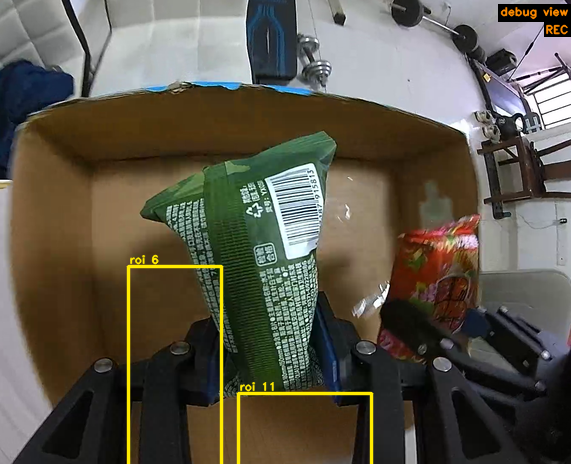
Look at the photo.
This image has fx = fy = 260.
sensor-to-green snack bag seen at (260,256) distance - 68 millimeters.
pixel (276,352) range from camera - 78 millimeters.
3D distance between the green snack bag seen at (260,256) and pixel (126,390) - 56 millimeters.
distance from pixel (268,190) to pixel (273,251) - 16 millimeters.
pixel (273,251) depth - 68 millimeters.
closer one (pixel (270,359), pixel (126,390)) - Pixel (126,390).
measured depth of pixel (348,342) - 77 millimeters.
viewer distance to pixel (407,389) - 61 millimeters.
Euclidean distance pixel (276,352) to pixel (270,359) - 3 millimeters.
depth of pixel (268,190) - 68 millimeters.
